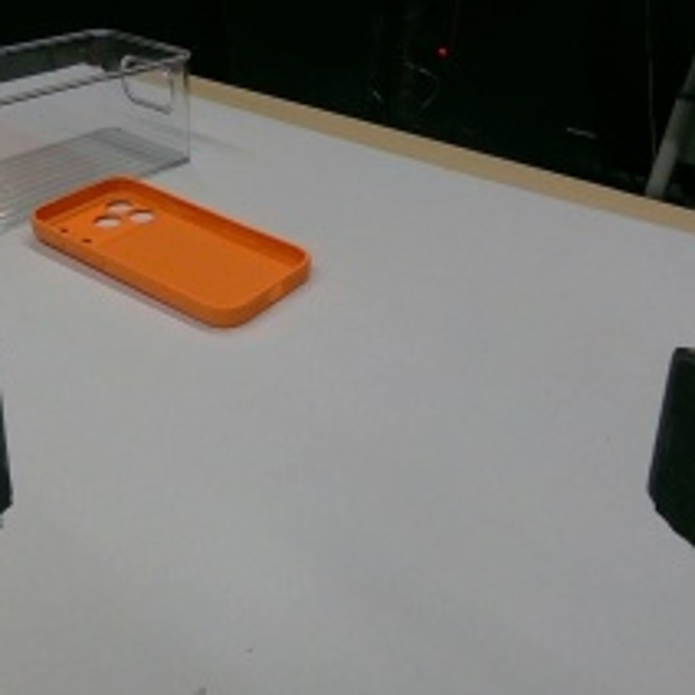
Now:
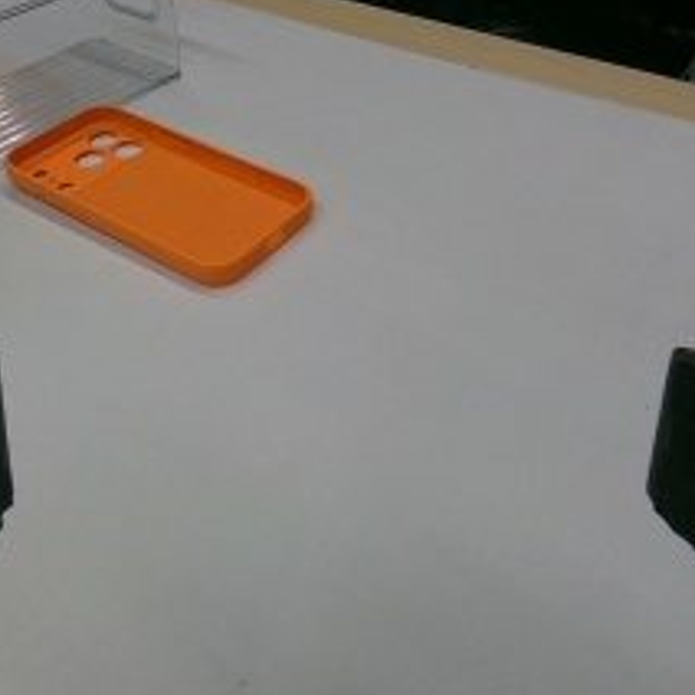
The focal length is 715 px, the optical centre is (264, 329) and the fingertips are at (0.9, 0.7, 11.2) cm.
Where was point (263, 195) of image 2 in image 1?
[264, 257]
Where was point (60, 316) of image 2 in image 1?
[79, 345]
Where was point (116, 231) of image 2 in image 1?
[133, 277]
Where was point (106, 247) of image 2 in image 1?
[121, 292]
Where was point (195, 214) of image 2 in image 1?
[203, 269]
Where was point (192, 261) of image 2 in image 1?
[202, 303]
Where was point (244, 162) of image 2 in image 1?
[247, 228]
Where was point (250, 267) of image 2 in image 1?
[255, 313]
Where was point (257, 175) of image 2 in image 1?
[259, 240]
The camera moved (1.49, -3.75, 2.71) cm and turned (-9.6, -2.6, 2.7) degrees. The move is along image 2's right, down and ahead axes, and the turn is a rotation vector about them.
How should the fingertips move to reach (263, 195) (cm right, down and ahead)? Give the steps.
Match in image 1: (264, 257)
Lens distortion: small
With the camera's turn undone = (264, 257) rotated by (9.6, 2.6, -2.7) degrees = (291, 132)
Parallax in y = 132 - 195 = -63 px
Pixels from centre = 132 - 329 = -197 px
Depth = (focal length * move down - pixels from centre * move ahead) / parallax = (715 * (-3.75) - (-197) * 2.71) / (-63) = (-2681.25 - (-533.87)) / (-63) = -2147.38 / (-63) = 34.1 cm
Right of the camera = (x - centre x) * depth / focal length = (263 - 264) * 34.1 / 715 = 0.0 cm
Down from the camera = (y - centre y) * depth / focal length = (195 - 329) * 34.1 / 715 = -6.4 cm
Offset = (right, down, depth) - fingertips = (0.0, -6.4, 34.1) - (0.9, 0.7, 11.2) = (-0.9, -7.1, 22.9) cm
Between the fingers? no
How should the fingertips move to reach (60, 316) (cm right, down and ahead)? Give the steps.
Match in image 1: (79, 345)
Lens distortion: small
With the camera's turn undone = (79, 345) rotated by (9.6, 2.6, -2.7) degrees = (110, 233)
Parallax in y = 233 - 316 = -83 px
Pixels from centre = 233 - 329 = -96 px
Depth = (focal length * move down - pixels from centre * move ahead) / parallax = (715 * (-3.75) - (-96) * 2.71) / (-83) = (-2681.25 - (-260.16)) / (-83) = -2421.09 / (-83) = 29.2 cm
Right of the camera = (x - centre x) * depth / focal length = (60 - 264) * 29.2 / 715 = -8.3 cm
Down from the camera = (y - centre y) * depth / focal length = (316 - 329) * 29.2 / 715 = -0.5 cm
Offset = (right, down, depth) - fingertips = (-8.3, -0.5, 29.2) - (0.9, 0.7, 11.2) = (-9.2, -1.2, 18.0) cm
Between the fingers? no
